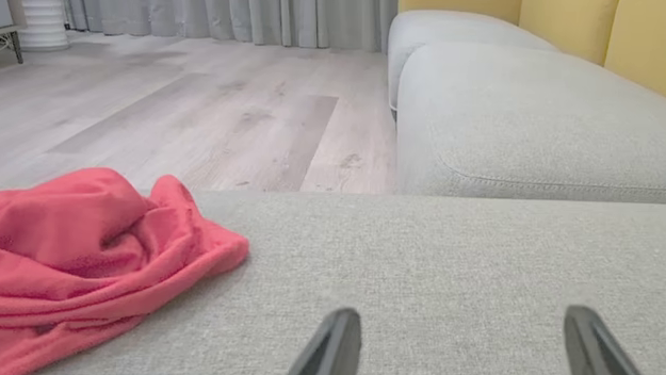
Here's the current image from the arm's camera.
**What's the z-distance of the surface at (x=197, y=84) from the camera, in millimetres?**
2589mm

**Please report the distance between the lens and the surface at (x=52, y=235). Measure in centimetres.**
26.3cm

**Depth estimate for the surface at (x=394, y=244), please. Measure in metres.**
0.336m

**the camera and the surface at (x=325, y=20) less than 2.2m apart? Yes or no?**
no

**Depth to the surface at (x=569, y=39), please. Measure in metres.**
1.834m

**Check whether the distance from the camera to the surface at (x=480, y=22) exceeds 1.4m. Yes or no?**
yes

